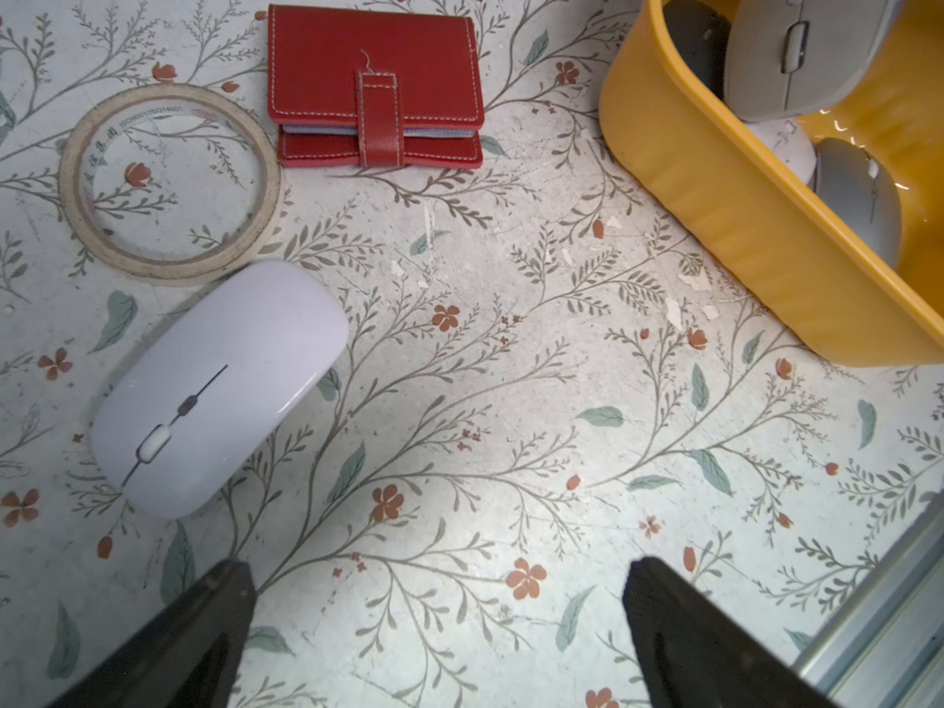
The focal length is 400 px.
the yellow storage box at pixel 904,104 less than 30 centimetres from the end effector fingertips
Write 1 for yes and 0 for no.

0

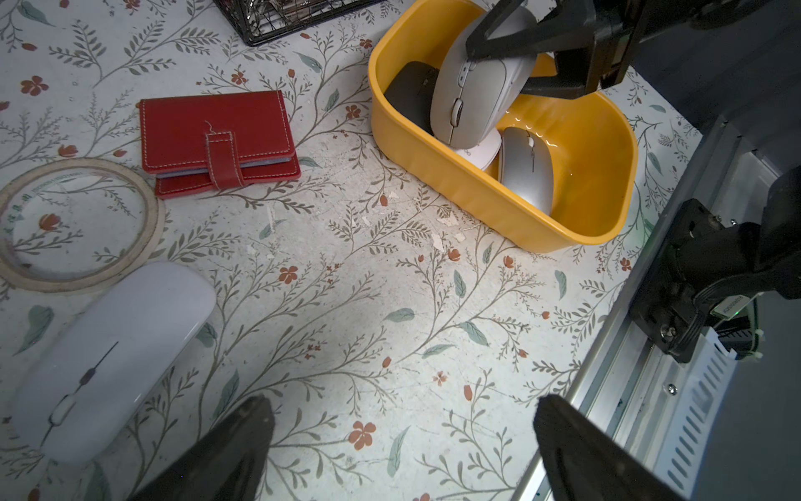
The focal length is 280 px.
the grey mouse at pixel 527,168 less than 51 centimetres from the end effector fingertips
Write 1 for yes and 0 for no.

1

